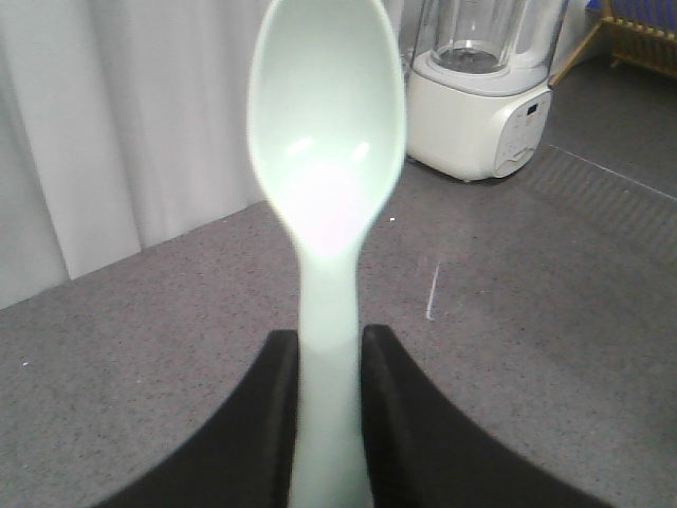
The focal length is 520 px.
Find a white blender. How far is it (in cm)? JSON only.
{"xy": [478, 100], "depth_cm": 78.3}
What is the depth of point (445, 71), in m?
0.817
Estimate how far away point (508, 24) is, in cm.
80.2
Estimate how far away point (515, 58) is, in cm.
83.4
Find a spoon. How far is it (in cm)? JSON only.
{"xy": [325, 108], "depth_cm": 15.4}
